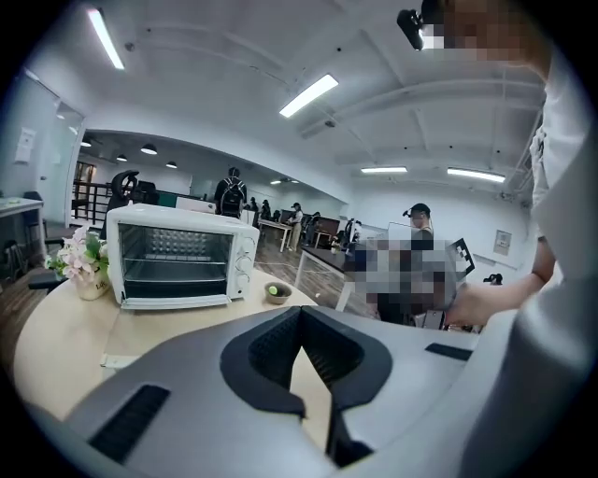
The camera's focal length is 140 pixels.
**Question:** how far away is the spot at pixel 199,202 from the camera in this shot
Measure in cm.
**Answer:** ~252.8 cm

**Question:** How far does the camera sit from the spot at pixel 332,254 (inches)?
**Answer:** ~65.0 in

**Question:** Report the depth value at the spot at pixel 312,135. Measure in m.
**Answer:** ~3.303 m

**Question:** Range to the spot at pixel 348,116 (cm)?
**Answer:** ~235.7 cm

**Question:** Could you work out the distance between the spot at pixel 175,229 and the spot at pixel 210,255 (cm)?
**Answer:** ~31.6 cm

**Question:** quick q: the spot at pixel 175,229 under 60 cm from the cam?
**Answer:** yes

